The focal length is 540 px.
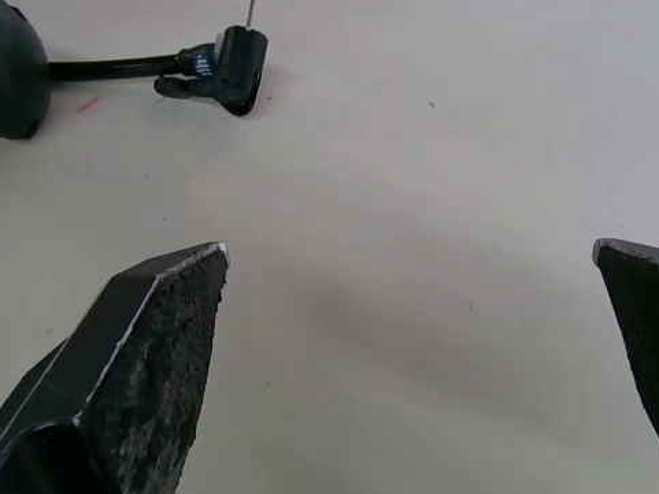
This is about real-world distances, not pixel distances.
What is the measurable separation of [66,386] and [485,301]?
11.2cm

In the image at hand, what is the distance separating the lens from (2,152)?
0.641 ft

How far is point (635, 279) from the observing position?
8.7 cm

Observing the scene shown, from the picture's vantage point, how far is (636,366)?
0.088 metres

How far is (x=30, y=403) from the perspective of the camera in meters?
0.060

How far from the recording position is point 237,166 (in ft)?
0.628

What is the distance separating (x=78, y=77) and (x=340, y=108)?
0.332 feet

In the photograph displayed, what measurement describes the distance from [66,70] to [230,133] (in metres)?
0.069

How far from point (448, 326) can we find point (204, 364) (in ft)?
0.241

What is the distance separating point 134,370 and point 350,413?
0.063 meters

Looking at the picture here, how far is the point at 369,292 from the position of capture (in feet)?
0.503

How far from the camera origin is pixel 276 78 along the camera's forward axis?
0.723 feet

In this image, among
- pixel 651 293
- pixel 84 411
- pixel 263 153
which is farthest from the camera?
pixel 263 153

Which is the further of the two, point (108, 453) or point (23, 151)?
point (23, 151)

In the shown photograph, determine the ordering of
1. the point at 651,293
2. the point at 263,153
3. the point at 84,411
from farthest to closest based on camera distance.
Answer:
the point at 263,153, the point at 651,293, the point at 84,411

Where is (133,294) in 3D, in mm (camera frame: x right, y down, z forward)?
(-26, 6, 73)

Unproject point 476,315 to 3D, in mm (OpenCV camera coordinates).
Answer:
(40, 18, 144)

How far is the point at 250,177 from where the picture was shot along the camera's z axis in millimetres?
188

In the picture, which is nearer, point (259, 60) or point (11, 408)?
point (11, 408)

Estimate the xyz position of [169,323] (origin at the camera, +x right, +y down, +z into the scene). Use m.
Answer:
(-0.022, 0.011, 0.077)

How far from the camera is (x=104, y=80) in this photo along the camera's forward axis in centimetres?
21.1

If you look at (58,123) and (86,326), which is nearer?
(86,326)

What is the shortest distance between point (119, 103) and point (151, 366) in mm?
167
